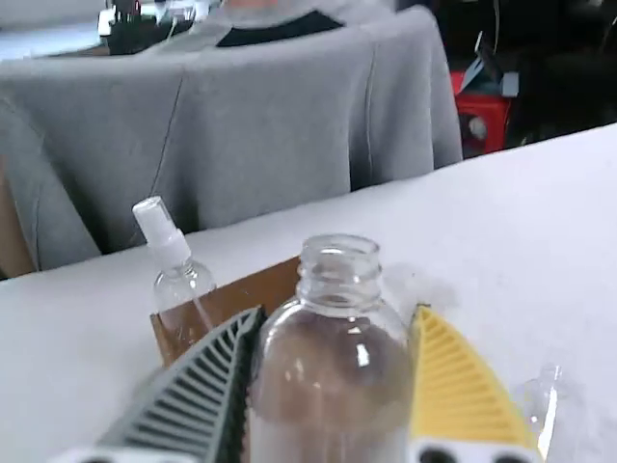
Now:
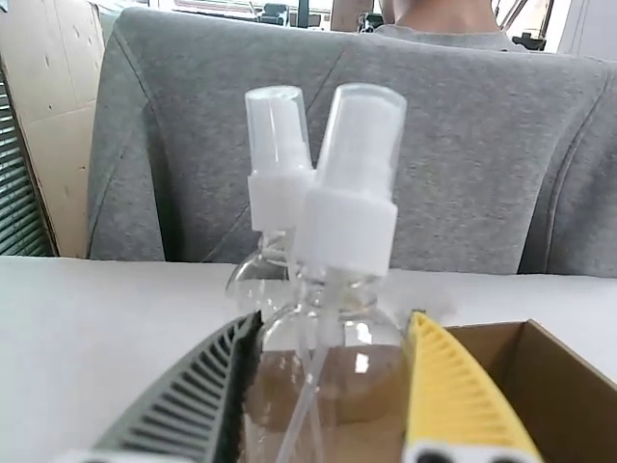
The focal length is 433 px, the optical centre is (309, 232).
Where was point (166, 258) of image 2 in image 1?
[101, 252]
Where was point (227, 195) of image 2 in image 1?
[130, 194]
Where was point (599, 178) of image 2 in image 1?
[392, 111]
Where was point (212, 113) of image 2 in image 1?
[98, 140]
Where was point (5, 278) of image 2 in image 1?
out of view
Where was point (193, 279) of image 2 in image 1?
[126, 262]
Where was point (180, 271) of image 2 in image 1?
[115, 259]
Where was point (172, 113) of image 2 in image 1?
[66, 145]
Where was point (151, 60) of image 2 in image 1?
[35, 111]
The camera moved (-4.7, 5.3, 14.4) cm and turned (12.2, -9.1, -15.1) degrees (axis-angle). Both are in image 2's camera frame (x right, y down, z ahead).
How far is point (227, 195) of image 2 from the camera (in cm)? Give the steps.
Match in image 1: (130, 194)
Lens distortion: small
Corrected for the turn = (130, 194) rotated by (-12.2, 9.1, 15.1) degrees = (210, 251)
Parallax in y = 251 - 195 = 56 px
Pixels from centre = 251 - 232 = 19 px
Depth = (focal length * move down - pixels from centre * move ahead) / parallax = (433 * 5.3 - 19 * 14.4) / 56 = (2294.9 - 273.6) / 56 = 2021.3 / 56 = 36.1 cm
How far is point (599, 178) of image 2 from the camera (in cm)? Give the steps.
Match in image 1: (392, 111)
Lens distortion: small
Corrected for the turn = (392, 111) rotated by (-12.2, 9.1, 15.1) degrees = (479, 237)
Parallax in x = 479 - 599 = -120 px
Pixels from centre = 479 - 309 = 170 px
Depth = (focal length * move right - pixels from centre * move ahead) / parallax = (433 * (-4.7) - 170 * 14.4) / (-120) = (-2035.1 - 2448) / (-120) = -4483.1 / (-120) = 37.4 cm
